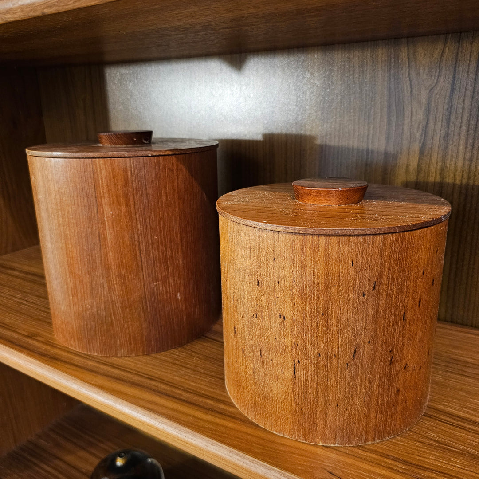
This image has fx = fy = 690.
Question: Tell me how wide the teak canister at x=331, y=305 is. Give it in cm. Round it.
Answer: The teak canister at x=331, y=305 has a width of 18 cm.

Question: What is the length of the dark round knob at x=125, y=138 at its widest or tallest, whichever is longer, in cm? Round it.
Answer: The overall length of the dark round knob at x=125, y=138 works out to 5 cm.

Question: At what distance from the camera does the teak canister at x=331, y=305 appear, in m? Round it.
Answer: The distance from the camera to the teak canister at x=331, y=305 is 0.44 m.

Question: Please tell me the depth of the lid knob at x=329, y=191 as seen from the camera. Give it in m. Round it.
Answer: The lid knob at x=329, y=191 has a depth from the camera of 0.48 m.

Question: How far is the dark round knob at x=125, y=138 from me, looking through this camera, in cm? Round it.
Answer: The depth of the dark round knob at x=125, y=138 is 59 cm.

